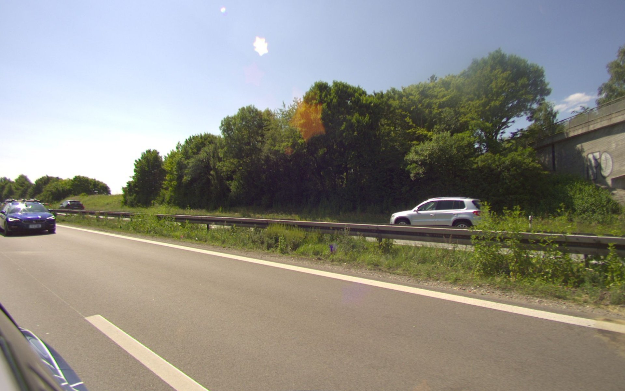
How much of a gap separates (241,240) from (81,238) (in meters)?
7.66

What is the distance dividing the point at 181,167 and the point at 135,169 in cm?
2475

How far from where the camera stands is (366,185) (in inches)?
1320

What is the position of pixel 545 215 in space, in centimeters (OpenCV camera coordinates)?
(855, 74, 1170)

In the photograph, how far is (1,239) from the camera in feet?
42.9

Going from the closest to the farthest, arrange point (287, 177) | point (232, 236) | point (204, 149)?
1. point (232, 236)
2. point (287, 177)
3. point (204, 149)

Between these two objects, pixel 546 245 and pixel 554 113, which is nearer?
pixel 546 245

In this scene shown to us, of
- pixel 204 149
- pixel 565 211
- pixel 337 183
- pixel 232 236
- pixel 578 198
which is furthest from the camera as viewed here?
pixel 204 149

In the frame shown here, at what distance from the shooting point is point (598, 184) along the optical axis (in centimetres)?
2465

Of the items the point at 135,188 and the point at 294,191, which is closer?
the point at 294,191

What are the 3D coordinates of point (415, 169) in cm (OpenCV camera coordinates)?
(956, -211, 2886)

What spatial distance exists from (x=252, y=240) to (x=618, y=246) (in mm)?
8680

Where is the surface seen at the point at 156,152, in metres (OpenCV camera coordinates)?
(-34.17, -9.07, 73.39)

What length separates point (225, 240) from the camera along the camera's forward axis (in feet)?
35.7

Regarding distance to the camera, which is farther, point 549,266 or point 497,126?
point 497,126

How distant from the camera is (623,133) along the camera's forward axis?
901 inches

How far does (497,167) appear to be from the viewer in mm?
26065

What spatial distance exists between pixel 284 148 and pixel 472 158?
1987 centimetres

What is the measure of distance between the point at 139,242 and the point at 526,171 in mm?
25904

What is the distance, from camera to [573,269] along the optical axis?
213 inches

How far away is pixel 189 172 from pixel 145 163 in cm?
2490

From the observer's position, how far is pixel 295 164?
3948 centimetres

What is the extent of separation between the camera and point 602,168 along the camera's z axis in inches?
973
